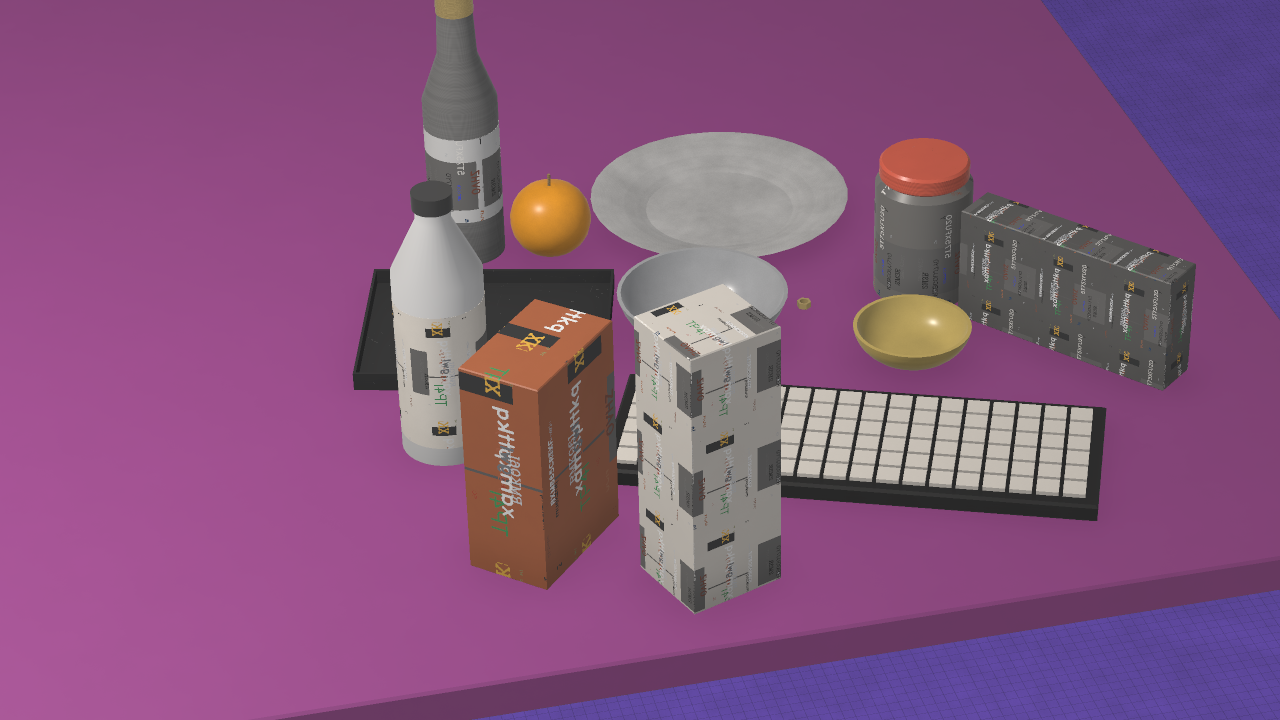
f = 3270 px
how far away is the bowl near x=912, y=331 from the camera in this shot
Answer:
Approximately 8.3 feet
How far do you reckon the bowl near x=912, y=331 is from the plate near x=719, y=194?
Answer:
Approximately 0.9 feet
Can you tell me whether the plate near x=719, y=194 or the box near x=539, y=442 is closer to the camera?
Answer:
The box
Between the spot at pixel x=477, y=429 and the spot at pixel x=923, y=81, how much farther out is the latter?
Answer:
Approximately 2.2 feet
